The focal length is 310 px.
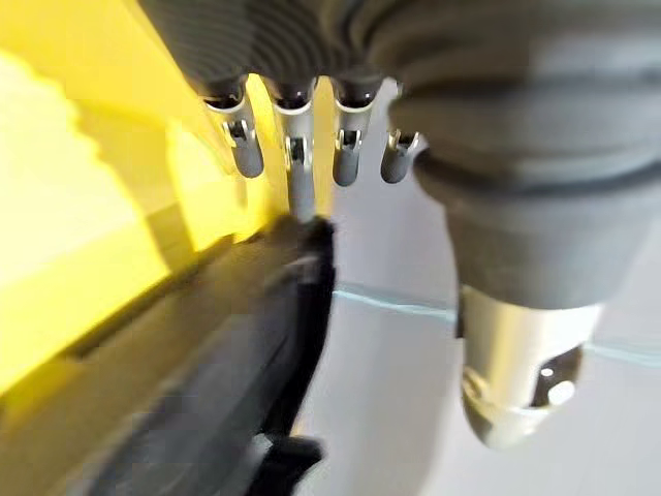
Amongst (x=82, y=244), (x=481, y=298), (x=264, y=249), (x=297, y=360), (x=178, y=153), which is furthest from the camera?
(x=297, y=360)

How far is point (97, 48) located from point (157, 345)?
0.292 feet

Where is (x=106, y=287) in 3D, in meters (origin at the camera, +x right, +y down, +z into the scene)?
(-0.074, 0.010, 0.099)

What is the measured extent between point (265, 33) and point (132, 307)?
3.78 inches

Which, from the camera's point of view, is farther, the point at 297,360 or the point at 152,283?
the point at 297,360

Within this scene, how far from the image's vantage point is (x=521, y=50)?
38 mm

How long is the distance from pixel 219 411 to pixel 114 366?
0.04 m

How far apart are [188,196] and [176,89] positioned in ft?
0.14

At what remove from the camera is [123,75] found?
100mm

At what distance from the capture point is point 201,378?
95 mm

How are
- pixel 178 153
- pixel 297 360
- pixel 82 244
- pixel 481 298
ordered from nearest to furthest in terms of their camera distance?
pixel 481 298 < pixel 82 244 < pixel 178 153 < pixel 297 360

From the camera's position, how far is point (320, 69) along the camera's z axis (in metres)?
0.07

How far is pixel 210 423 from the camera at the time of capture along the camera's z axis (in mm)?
106

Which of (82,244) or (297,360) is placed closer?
(82,244)

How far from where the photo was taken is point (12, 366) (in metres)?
0.07

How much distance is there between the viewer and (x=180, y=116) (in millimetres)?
125

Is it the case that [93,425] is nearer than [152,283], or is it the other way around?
[93,425]

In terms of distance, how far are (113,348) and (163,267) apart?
0.04 meters

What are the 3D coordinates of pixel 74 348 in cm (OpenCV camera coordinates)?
(-7.6, 2.6, 8.9)

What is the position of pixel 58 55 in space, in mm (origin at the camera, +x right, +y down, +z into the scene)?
(-75, -54, 82)

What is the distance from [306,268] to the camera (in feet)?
0.62

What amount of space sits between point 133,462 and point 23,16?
0.11m

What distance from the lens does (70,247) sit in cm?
8.8
